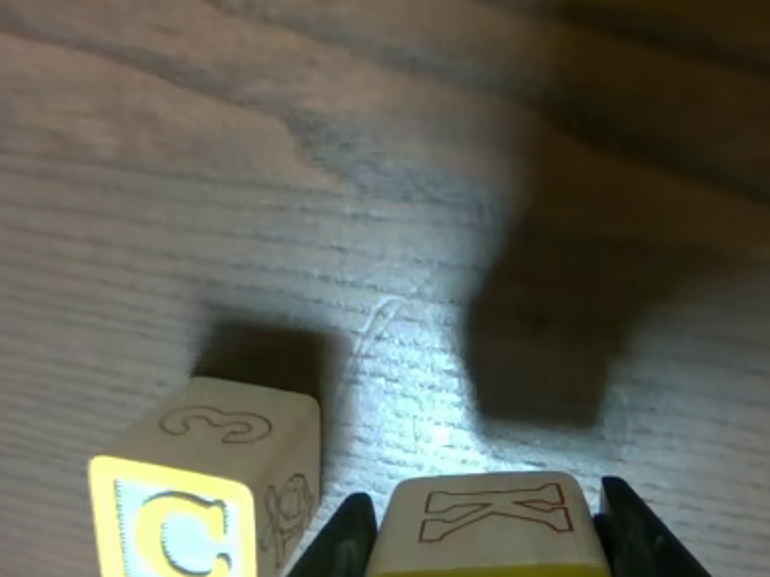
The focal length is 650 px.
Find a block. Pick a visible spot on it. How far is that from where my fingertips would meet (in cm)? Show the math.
Where the fingertips would meet: at (468, 542), depth: about 9.5 cm
Block: at (204, 478), depth: about 10.4 cm
Forward = object depth - fingertip depth = 10.4 - 9.5 = 0.9 cm
Right of the fingertips: about -4.3 cm
Down from the fingertips: about -0.7 cm
Total distance = sqrt(forward^2 + right^2 + down^2) = sqrt(0.9^2 + (-4.3)^2 + (-0.7)^2) = 4.4 cm
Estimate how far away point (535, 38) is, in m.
0.103
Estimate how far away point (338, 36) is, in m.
0.108
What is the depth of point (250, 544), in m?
0.108
